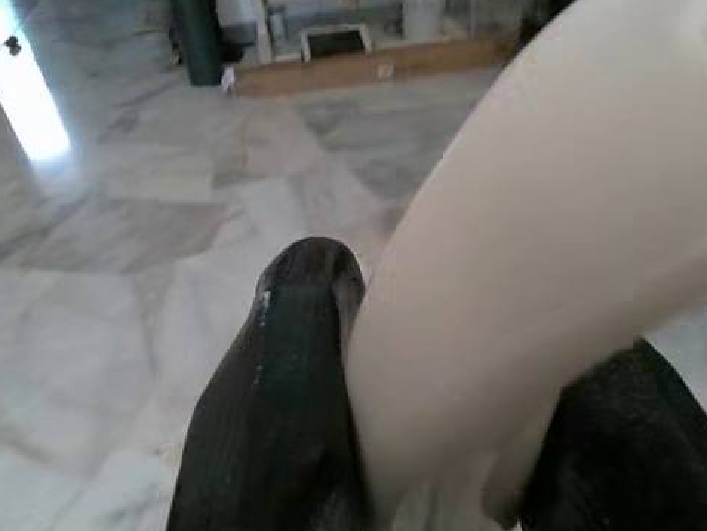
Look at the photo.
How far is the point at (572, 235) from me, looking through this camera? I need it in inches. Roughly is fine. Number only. 3
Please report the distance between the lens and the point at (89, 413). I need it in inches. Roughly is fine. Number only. 40
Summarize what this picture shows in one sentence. Two dark gripper fingers are on either side of a large, smooth, pale object above a marble-like floor, with assorted items in the background.
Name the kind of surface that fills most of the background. A shiny, marble-like floor
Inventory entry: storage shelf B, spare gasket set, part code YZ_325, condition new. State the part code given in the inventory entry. YZ_325
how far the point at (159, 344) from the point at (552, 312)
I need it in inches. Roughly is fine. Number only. 45
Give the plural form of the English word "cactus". Cacti (or cactuses)
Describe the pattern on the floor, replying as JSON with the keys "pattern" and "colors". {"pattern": "marble-like veining and patches", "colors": ["white", "grey"]}
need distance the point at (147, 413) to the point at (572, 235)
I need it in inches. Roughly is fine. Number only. 41
